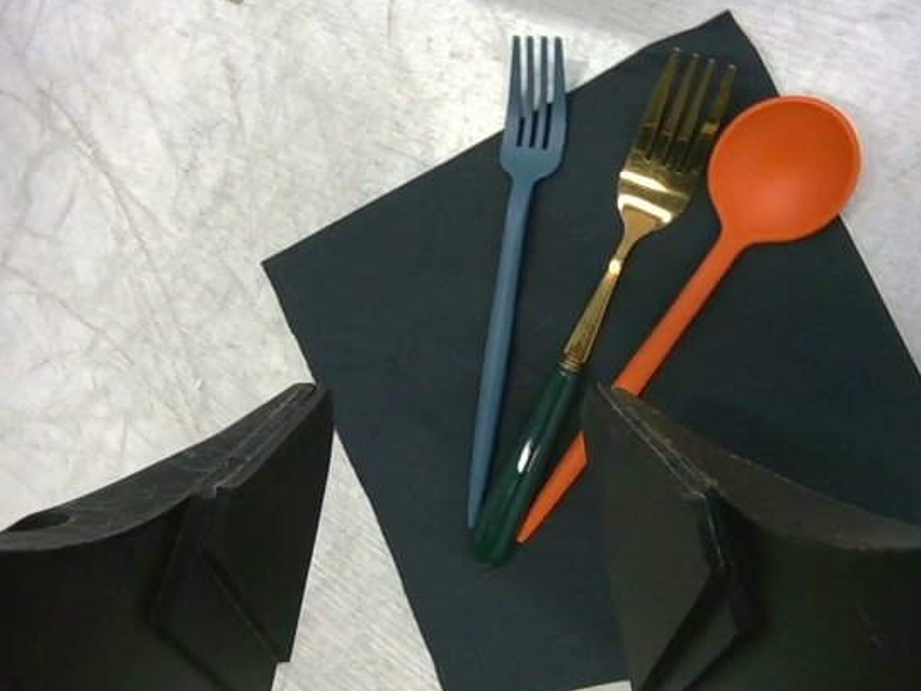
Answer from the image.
Q: A guess about which side of the green handle the green-handled fork near (668, 159) is on turned out incorrect. Which side was guessed, left or right? Answer in JSON.
A: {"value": "left"}
Q: After a pan to centre the green-handled fork near (668, 159) that stops halfway, on which side of centre does the green-handled fork near (668, 159) remain, left or right? Answer in JSON.
A: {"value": "right"}
